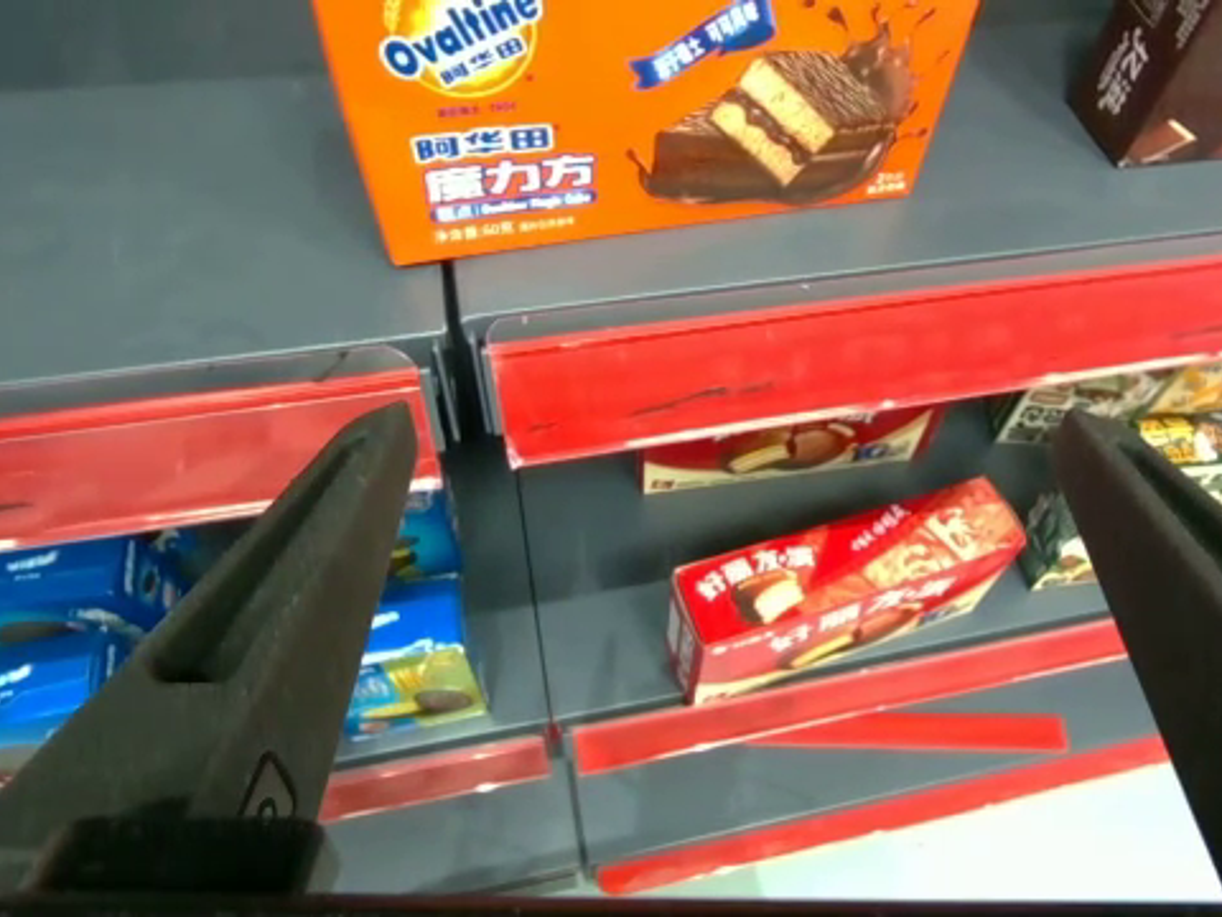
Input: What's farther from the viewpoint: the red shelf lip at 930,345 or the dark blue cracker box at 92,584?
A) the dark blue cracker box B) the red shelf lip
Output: A
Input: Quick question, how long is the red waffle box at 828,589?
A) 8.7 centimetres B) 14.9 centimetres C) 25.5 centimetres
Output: C
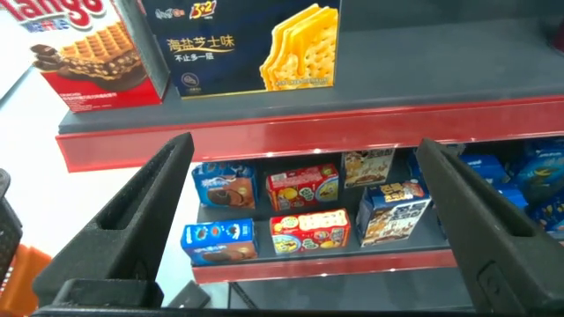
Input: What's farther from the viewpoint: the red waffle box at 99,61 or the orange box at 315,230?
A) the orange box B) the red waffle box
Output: A
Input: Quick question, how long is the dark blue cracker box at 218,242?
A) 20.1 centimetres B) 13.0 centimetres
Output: B
